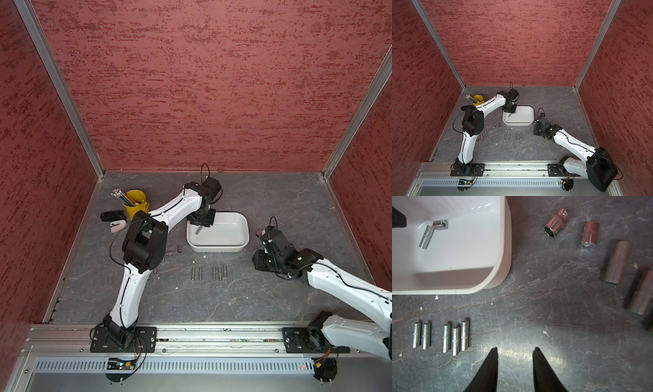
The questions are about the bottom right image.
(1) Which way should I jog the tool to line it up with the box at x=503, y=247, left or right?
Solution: The answer is left.
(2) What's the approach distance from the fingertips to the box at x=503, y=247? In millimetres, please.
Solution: Something like 64 mm.
